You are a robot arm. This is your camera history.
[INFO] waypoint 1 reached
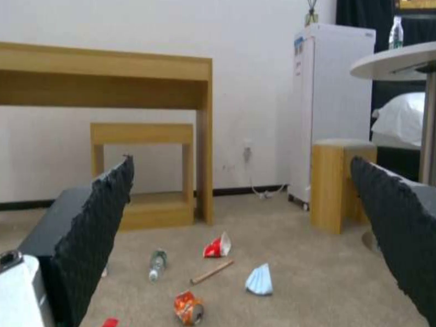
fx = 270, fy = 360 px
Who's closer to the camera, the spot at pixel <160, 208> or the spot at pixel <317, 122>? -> the spot at pixel <160, 208>
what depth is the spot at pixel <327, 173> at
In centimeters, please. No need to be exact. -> roughly 155 cm
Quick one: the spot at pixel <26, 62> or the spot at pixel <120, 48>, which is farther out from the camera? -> the spot at pixel <120, 48>
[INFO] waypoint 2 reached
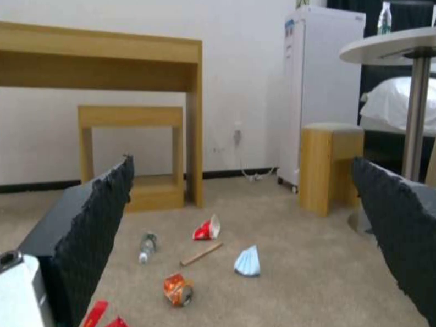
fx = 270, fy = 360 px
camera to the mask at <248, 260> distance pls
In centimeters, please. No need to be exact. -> roughly 99 cm
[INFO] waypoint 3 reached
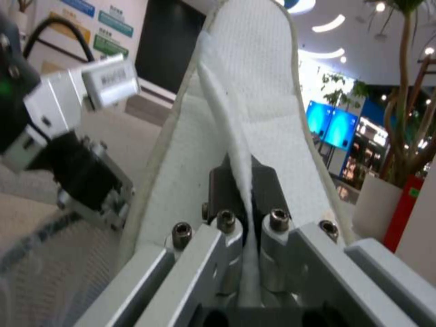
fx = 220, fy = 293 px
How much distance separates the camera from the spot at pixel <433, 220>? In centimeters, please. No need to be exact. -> roughly 119 cm
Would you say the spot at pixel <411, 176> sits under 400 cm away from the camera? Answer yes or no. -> yes
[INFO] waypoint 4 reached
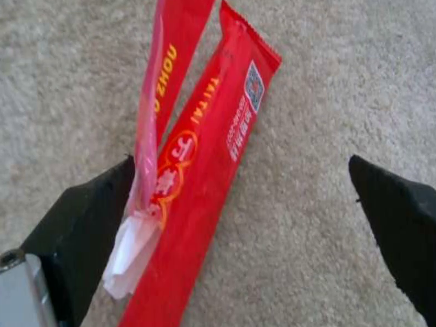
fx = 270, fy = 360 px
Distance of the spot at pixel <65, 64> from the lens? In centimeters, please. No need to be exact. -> roughly 16 cm
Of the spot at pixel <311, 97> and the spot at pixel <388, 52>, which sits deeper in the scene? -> the spot at pixel <388, 52>
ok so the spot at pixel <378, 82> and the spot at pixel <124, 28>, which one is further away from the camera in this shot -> the spot at pixel <378, 82>
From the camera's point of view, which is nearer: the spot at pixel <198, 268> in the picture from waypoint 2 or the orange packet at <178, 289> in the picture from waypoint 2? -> the orange packet at <178, 289> in the picture from waypoint 2
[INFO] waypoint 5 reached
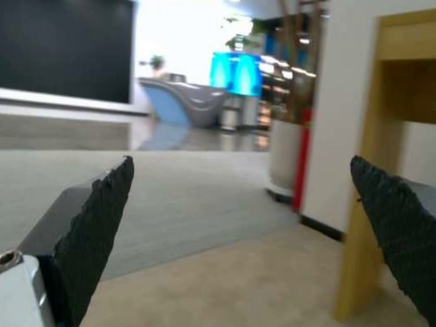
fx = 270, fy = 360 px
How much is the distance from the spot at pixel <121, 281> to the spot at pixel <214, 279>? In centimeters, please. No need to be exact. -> roughly 34 cm
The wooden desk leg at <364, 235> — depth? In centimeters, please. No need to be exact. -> roughly 87 cm
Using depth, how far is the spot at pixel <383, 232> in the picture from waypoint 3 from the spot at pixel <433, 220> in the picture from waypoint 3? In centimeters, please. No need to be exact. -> roughly 41 cm
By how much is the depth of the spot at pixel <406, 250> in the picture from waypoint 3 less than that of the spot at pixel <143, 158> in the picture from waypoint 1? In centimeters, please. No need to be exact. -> 81 cm
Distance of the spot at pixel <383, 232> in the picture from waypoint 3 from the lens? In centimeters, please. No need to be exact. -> roughly 158 cm
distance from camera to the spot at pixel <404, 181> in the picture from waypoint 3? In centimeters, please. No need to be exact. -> roughly 149 cm
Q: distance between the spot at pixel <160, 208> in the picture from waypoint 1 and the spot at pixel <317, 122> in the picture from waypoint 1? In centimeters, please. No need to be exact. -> roughly 116 cm
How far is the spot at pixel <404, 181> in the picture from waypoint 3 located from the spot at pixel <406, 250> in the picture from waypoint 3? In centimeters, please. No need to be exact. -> roughly 41 cm
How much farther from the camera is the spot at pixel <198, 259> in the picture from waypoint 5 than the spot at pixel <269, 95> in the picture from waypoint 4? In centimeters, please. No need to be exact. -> 96 cm
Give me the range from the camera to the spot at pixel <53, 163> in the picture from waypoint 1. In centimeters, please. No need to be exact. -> roughly 191 cm
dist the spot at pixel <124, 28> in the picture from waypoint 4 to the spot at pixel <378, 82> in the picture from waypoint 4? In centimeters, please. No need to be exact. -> roughly 19 cm
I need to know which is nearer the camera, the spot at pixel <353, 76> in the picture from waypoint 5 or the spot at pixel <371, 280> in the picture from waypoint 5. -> the spot at pixel <371, 280> in the picture from waypoint 5
